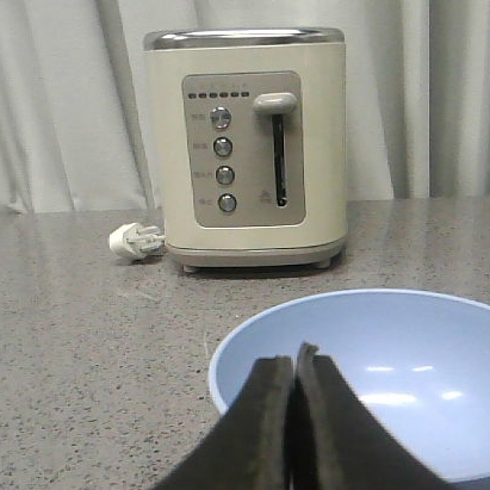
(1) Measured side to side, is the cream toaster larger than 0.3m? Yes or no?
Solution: No.
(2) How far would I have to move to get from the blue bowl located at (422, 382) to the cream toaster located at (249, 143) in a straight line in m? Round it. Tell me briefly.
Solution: Straight line: 0.22m.
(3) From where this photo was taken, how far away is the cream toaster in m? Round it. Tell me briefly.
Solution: 0.42m, roughly.
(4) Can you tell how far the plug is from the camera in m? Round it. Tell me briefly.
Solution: Approximately 0.50m.
